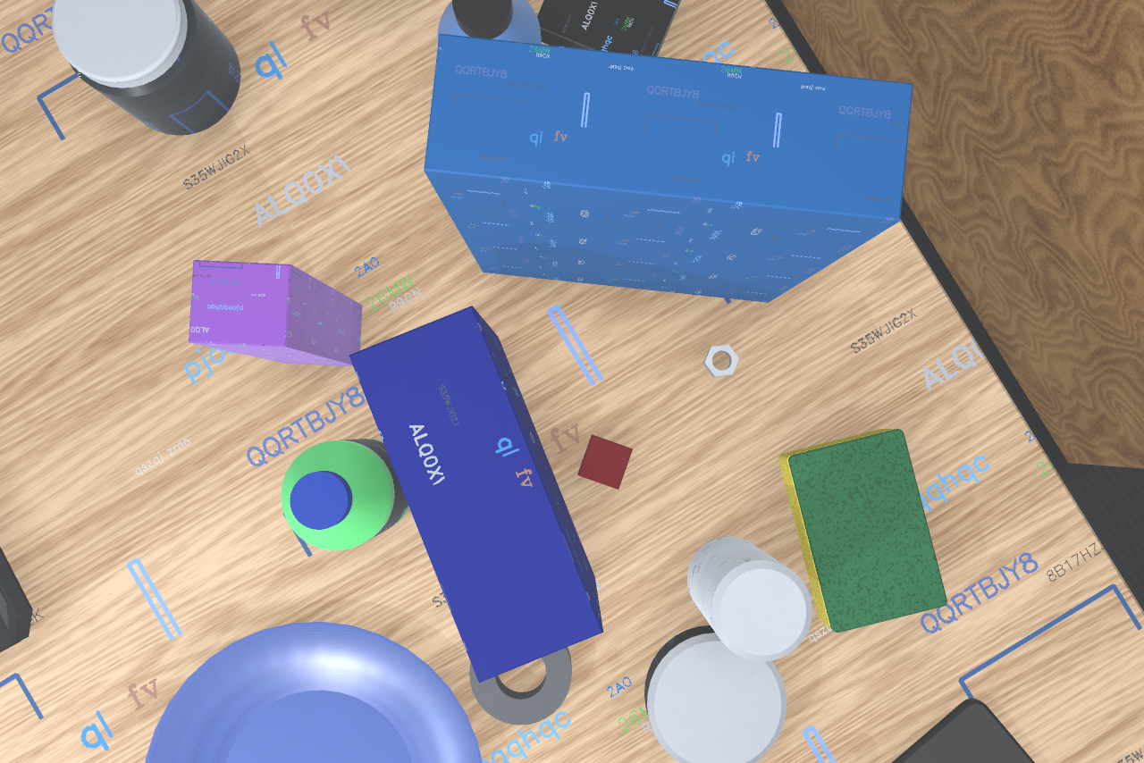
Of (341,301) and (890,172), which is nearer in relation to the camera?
(890,172)

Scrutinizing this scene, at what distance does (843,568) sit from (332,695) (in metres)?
0.328

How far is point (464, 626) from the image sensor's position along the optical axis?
1.745 ft

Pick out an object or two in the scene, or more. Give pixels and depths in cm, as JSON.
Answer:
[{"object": "sponge", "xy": [862, 530], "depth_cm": 69.0}, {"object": "box", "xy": [273, 314], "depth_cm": 54.6}]

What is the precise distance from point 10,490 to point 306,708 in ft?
0.774

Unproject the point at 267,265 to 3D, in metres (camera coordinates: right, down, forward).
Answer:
(-0.146, -0.055, 0.547)

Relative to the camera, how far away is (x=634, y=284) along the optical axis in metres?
0.715

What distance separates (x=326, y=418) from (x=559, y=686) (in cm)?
22.4

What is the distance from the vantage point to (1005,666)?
0.726 metres

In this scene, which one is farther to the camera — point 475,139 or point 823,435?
point 823,435

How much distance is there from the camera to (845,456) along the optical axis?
69.1 cm

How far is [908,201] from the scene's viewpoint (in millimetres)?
1530

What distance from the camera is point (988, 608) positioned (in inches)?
28.65

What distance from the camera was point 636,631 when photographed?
72.7cm

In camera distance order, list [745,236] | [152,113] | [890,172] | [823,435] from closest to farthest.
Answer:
1. [890,172]
2. [745,236]
3. [152,113]
4. [823,435]

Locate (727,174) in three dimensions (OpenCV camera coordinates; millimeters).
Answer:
(60, -80, 440)

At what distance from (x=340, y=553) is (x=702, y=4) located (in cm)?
42.5

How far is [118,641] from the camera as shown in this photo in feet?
2.384
